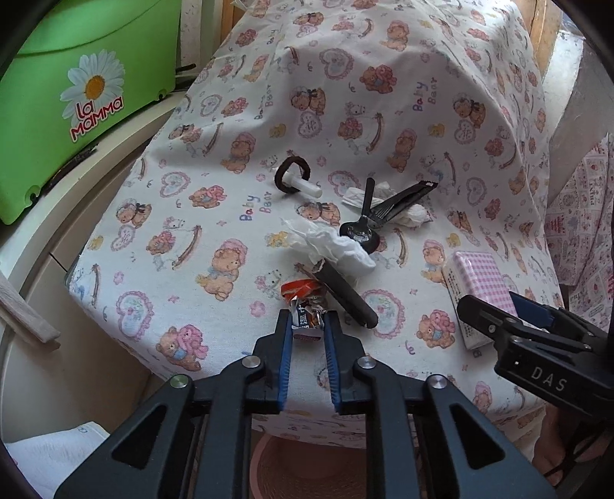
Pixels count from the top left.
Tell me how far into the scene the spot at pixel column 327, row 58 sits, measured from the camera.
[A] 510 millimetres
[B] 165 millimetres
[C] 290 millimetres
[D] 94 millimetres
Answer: B
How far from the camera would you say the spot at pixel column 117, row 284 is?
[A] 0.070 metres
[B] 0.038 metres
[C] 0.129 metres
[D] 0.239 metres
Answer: C
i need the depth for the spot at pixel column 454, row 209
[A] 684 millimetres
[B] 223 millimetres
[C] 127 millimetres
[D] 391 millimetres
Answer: B
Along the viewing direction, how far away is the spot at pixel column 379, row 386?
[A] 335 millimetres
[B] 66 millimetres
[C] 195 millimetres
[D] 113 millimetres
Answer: B
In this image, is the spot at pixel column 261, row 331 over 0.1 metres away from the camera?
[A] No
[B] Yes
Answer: B
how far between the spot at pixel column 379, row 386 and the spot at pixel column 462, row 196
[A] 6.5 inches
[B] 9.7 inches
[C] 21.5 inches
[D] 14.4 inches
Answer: B
